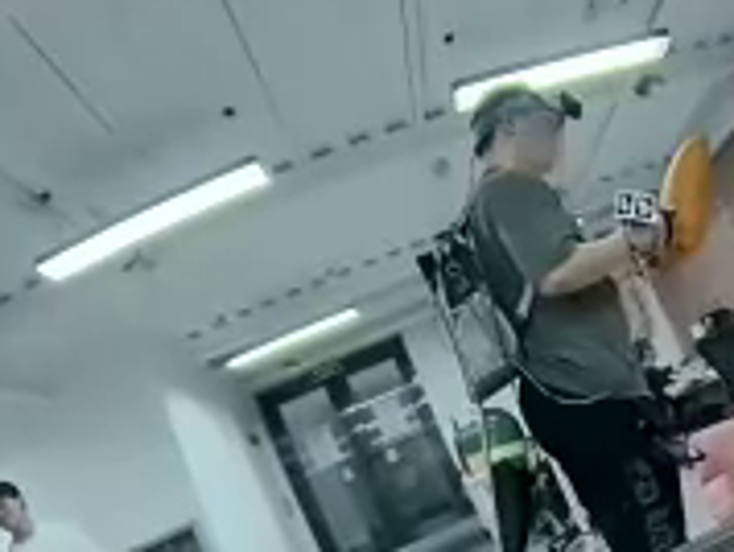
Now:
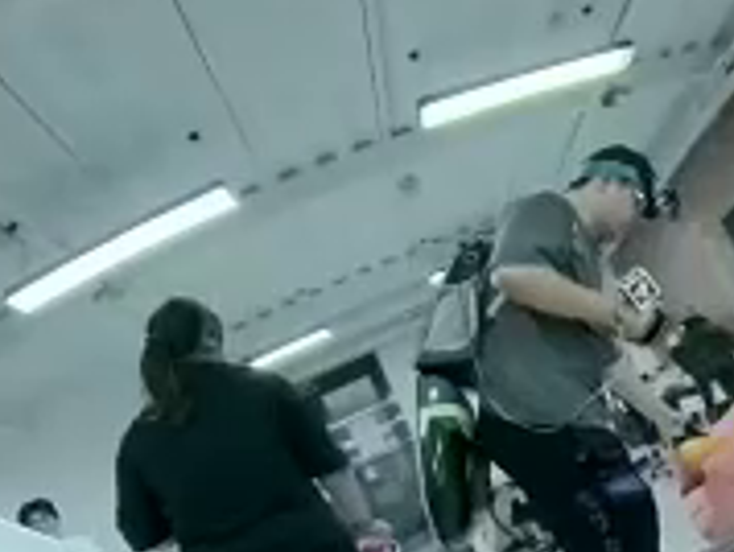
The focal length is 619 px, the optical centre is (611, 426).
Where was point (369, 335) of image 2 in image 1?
[395, 317]
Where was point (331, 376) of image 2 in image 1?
[358, 357]
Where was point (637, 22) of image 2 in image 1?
[673, 11]
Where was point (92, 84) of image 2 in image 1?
[129, 56]
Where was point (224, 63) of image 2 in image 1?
[260, 40]
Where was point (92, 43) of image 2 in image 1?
[130, 15]
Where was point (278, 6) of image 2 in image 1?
out of view
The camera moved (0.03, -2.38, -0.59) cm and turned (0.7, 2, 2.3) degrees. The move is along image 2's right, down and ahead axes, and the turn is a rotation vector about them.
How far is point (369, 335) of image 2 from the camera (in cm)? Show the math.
In image 1: (395, 317)
Lens distortion: too large to triangulate
Depth by eye ≈ 511.7 cm
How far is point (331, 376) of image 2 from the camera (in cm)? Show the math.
In image 1: (358, 357)
Lens distortion: too large to triangulate
Depth by eye ≈ 492.3 cm
